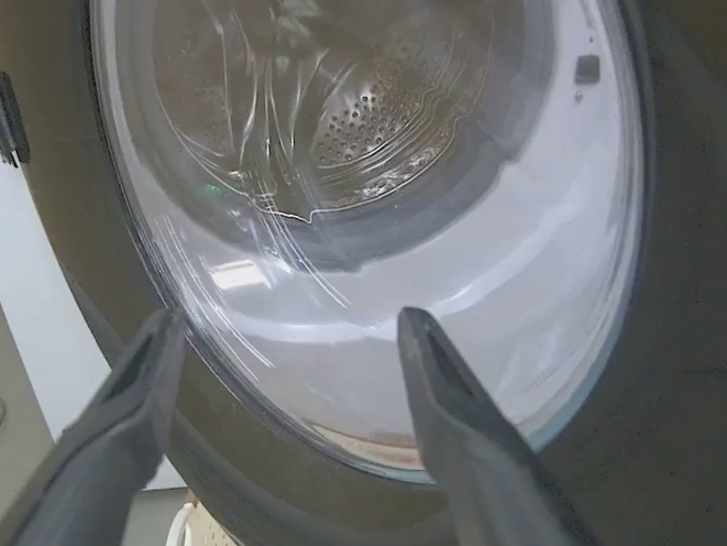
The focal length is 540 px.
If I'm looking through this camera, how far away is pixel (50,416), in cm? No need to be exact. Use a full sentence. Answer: Along the camera's viewing axis, pixel (50,416) is 52 cm out.
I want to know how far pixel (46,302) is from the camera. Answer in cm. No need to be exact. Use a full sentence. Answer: The camera sees pixel (46,302) at a depth of 45 cm.
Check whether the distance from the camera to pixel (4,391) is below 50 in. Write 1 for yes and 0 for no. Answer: 1
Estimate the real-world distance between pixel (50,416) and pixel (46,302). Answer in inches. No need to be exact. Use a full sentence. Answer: The direct distance between pixel (50,416) and pixel (46,302) works out to 6 in.
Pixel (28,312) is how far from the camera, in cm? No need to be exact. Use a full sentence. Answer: Measured from the camera, pixel (28,312) is 45 cm away.
